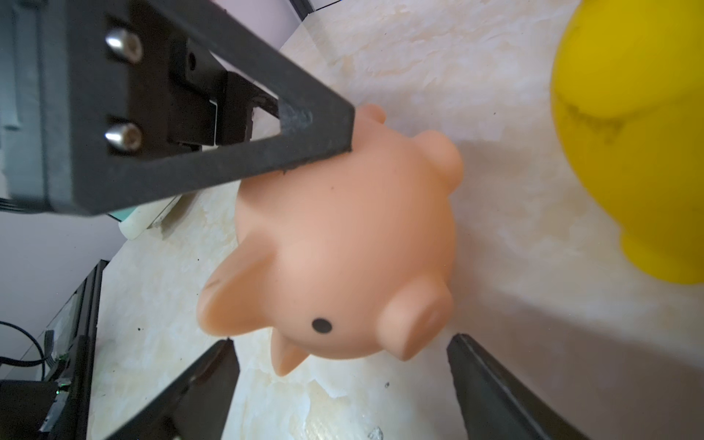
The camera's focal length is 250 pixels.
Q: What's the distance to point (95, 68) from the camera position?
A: 60 mm
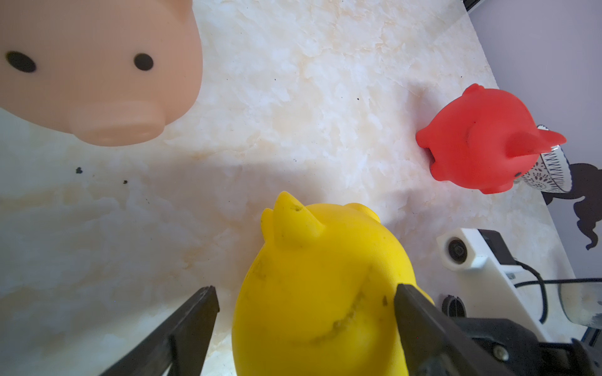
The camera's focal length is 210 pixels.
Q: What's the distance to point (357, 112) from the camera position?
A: 264 mm
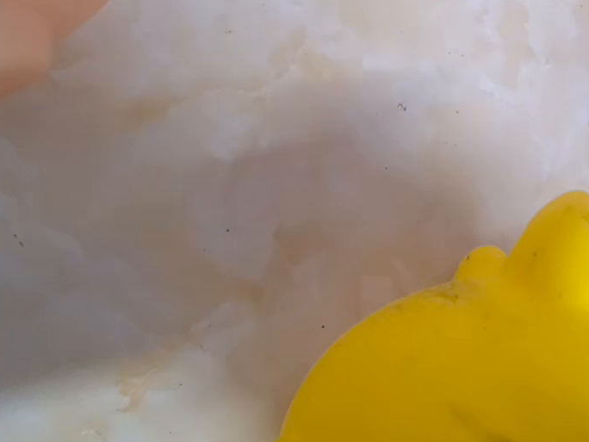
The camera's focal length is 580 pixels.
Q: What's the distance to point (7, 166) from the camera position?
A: 174 mm
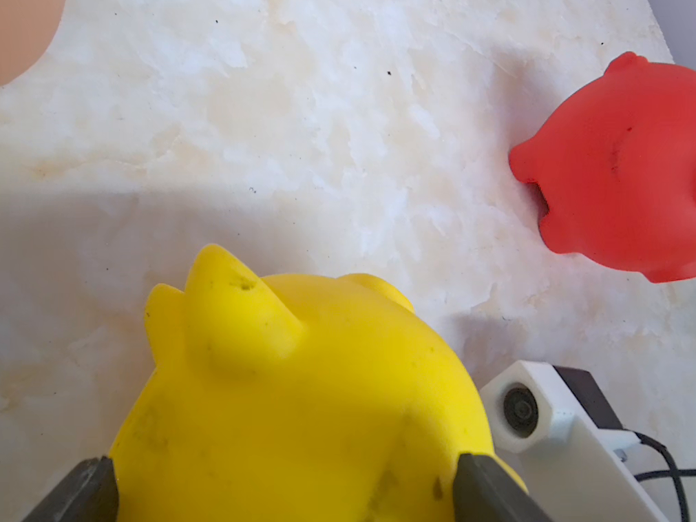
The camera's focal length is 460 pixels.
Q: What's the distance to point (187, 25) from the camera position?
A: 205 mm
